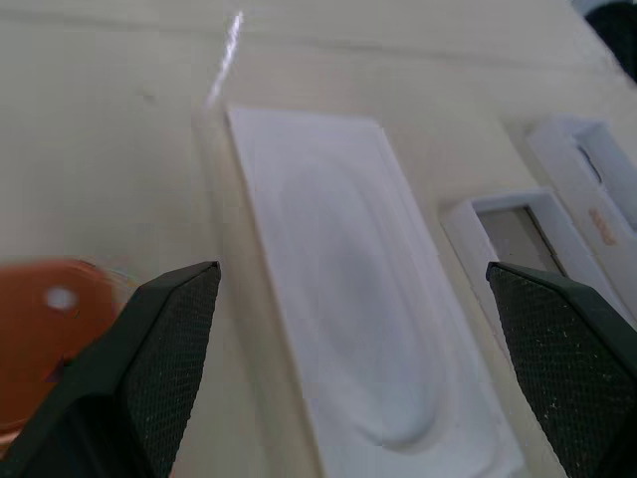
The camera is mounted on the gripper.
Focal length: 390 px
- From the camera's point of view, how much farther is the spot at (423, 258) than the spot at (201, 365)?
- 105 millimeters
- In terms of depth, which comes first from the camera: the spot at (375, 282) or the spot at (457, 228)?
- the spot at (375, 282)
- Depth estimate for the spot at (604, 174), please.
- 322 millimeters
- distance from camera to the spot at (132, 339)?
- 62 millimeters
